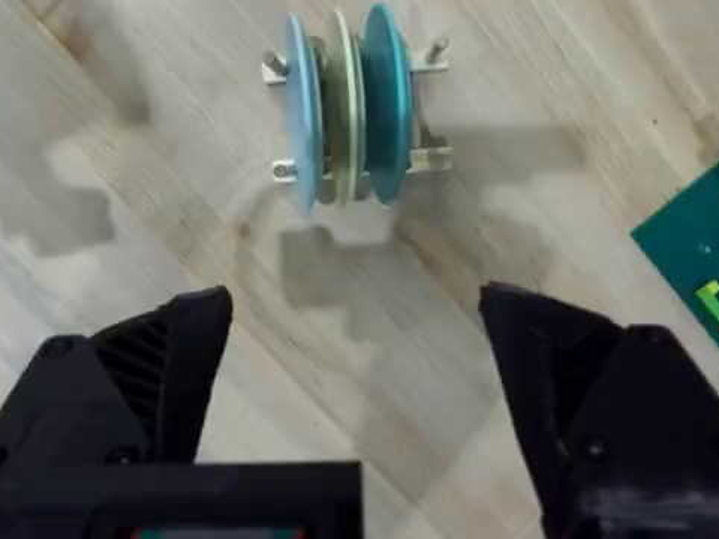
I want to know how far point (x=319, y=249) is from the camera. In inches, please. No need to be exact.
16 in
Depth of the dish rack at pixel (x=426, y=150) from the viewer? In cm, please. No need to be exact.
38 cm
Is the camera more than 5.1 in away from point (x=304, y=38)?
yes
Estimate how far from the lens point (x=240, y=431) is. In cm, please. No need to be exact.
44 cm
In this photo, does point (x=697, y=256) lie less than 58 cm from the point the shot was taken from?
yes
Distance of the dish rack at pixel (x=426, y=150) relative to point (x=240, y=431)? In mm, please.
264 mm
